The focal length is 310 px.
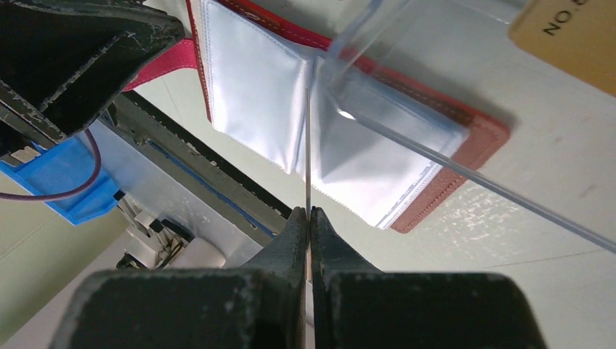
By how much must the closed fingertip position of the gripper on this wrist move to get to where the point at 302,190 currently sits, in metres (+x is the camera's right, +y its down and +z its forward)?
(-0.006, -0.006, 0.091)

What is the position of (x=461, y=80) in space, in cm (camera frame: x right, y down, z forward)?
(5.4, -3.4, 11.2)

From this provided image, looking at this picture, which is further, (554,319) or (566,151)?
(554,319)

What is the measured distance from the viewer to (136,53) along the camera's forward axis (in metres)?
0.151

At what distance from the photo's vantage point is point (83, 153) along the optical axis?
58.6cm

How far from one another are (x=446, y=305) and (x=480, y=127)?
10.6 cm

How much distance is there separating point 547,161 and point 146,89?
0.916ft

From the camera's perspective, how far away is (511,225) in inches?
5.87

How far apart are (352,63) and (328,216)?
143 mm

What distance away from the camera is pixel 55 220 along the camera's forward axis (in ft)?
4.679

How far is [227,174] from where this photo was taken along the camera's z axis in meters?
0.298

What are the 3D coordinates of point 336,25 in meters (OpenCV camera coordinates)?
(0.010, -0.060, 0.124)

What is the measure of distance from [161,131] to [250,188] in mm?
108

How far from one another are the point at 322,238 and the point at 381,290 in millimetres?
68

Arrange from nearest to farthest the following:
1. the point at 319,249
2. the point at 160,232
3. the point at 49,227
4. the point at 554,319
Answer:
1. the point at 319,249
2. the point at 554,319
3. the point at 160,232
4. the point at 49,227

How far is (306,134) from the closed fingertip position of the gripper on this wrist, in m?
0.046

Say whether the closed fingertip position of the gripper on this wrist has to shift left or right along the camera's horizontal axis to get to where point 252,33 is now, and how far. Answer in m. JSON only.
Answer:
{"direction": "left", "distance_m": 0.025}

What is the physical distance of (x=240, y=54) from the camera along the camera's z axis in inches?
6.03

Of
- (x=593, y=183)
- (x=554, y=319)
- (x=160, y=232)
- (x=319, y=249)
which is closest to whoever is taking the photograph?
(x=319, y=249)

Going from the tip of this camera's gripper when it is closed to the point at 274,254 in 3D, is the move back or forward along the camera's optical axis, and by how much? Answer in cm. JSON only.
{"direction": "back", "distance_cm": 6.1}

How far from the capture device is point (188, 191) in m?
0.400

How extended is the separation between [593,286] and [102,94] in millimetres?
251

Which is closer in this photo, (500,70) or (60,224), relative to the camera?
(500,70)

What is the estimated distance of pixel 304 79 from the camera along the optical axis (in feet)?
0.459

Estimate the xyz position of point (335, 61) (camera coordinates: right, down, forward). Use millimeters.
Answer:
(10, -47, 127)

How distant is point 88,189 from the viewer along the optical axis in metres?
0.635

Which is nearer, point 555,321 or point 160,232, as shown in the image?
point 555,321
